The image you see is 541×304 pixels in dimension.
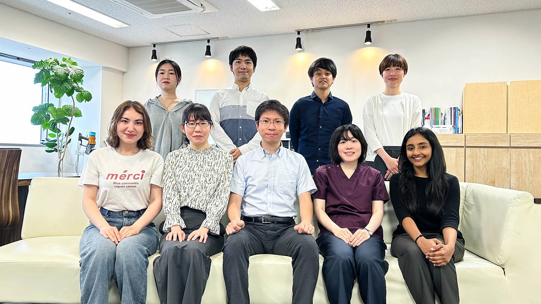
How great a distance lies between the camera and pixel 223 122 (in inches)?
110

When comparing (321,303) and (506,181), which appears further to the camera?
(506,181)

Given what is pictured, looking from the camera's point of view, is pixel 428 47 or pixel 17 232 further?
pixel 428 47

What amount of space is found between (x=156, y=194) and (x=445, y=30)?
453 cm

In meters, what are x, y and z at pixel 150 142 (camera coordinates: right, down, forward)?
(-0.72, -0.06, 2.22)

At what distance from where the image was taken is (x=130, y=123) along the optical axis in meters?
2.10

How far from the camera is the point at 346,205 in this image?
2125mm

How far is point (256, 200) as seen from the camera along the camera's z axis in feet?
7.03

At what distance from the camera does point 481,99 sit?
441 cm

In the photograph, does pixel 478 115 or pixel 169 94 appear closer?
pixel 169 94

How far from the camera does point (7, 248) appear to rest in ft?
6.68

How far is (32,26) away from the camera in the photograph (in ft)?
16.6

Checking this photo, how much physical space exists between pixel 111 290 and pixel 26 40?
4.56m

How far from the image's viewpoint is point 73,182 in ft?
7.97

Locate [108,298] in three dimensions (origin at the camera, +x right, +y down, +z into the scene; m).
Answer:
(-0.78, 0.71, 1.78)

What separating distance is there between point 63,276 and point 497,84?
467 cm

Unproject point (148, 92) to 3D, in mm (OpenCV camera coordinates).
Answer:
(-2149, -1046, 6520)

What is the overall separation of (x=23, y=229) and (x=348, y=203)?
1999 millimetres

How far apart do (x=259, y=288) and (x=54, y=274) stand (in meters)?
1.05

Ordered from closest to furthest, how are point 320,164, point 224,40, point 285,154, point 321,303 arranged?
point 321,303, point 285,154, point 320,164, point 224,40

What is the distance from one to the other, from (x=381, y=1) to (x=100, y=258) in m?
4.07

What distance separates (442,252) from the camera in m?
1.75

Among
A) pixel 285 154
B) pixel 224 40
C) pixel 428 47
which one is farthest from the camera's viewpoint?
pixel 224 40
